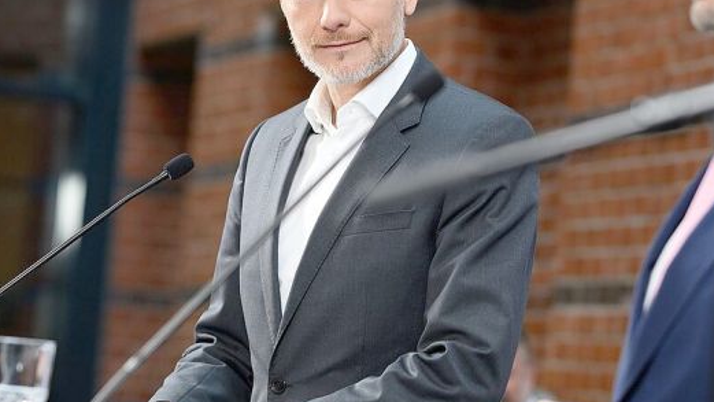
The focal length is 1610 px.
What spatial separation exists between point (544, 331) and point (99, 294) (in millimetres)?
3240

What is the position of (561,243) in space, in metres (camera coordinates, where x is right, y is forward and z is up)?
(0.61, 4.79, -0.13)

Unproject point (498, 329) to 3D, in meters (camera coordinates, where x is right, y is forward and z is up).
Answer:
(0.18, 2.08, -0.17)

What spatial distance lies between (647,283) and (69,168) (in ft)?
20.5

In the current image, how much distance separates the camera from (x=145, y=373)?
701 centimetres

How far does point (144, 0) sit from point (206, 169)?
1.22 metres

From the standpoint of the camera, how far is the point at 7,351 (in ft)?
7.04

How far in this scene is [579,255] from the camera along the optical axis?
15.5 feet

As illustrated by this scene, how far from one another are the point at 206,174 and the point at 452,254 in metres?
4.81

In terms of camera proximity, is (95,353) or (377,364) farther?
(95,353)

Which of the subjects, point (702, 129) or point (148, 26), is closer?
point (702, 129)

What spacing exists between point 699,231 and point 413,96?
14.0 inches

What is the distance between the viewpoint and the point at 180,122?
7735 mm

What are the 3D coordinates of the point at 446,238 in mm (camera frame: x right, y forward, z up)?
(119, 2151, -49)

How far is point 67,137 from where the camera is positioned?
7897 mm

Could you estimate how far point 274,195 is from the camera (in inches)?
93.9

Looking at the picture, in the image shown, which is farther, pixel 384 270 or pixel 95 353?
pixel 95 353

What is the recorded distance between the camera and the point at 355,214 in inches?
87.3

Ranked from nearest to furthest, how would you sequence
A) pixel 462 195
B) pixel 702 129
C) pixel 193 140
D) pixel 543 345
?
1. pixel 462 195
2. pixel 702 129
3. pixel 543 345
4. pixel 193 140

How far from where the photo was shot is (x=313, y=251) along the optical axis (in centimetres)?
223

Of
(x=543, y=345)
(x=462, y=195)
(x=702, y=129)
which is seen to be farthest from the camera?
(x=543, y=345)

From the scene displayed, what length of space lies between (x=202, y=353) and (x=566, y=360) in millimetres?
2462

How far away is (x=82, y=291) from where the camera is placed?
7.81m
